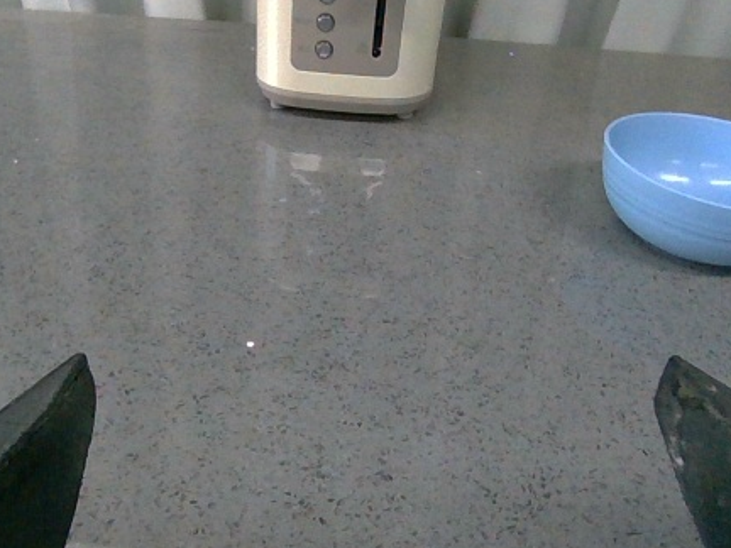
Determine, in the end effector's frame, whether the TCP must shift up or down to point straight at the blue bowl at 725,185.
Down

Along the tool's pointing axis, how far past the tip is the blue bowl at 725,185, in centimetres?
32.3 cm

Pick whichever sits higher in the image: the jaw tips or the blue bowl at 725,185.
The blue bowl at 725,185

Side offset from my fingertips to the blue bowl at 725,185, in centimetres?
Right 26.9 cm

